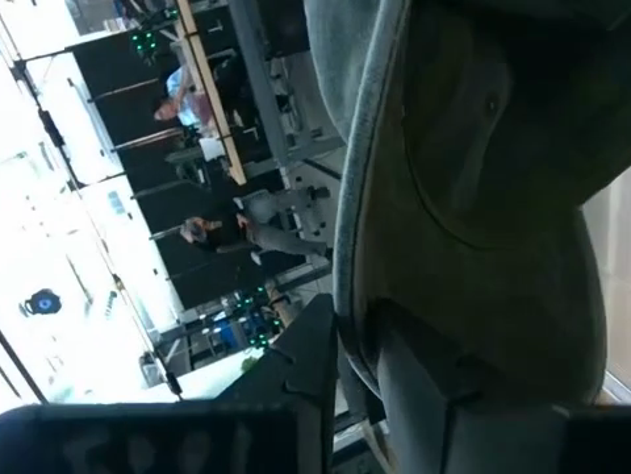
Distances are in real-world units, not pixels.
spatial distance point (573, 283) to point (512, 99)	0.071 m.
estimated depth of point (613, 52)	0.140 m.
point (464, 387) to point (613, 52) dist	0.138 m.
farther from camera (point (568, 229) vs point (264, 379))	Point (568, 229).
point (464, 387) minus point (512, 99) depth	-0.085 m.
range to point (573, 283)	0.156 m.
